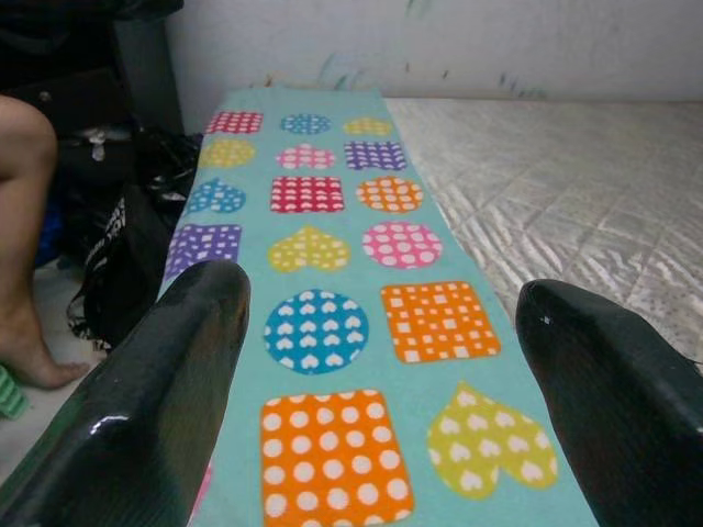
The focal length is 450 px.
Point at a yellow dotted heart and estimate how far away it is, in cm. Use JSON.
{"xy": [313, 247], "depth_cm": 71.3}
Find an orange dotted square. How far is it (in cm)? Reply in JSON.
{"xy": [333, 466], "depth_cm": 43.4}
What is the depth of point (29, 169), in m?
0.791
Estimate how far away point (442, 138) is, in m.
1.107
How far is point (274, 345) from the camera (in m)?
0.551
